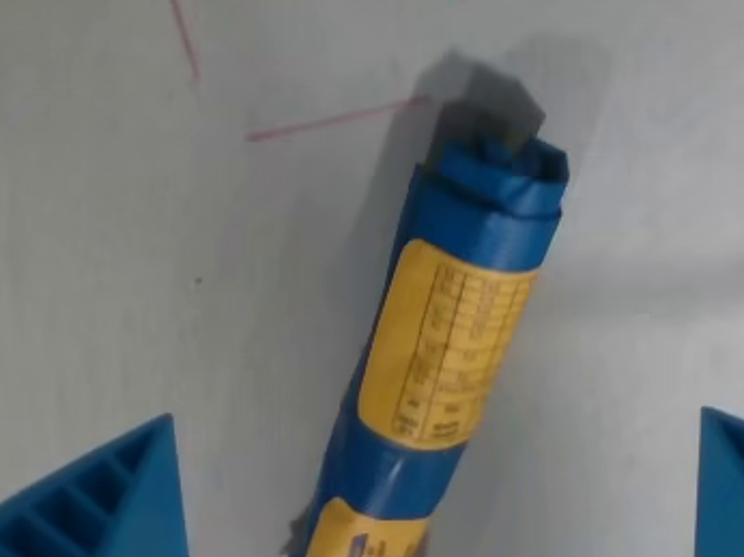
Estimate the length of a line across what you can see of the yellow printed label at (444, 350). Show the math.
Physical span ≈ 3.0 cm
Opposite edges: (376, 329), (497, 367)
Apparent span = √((497 − 376)² + (367 − 329)²) = 127 px
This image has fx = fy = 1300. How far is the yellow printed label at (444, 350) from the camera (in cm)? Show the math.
Depth = focal length × physical span / apparent span = 1300 × 3.0 / 127 = 30.7 cm
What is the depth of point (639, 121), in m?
0.31
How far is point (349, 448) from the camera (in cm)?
32.1
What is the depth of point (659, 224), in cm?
32.6
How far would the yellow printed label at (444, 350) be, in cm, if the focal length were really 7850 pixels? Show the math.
Depth = focal length × physical span / apparent span = 7850 × 3.0 / 127 = 185.4 cm
